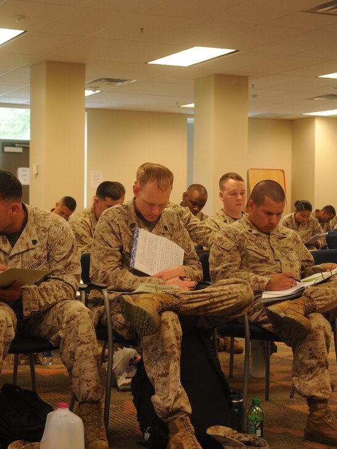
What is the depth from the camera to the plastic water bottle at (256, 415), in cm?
326.8
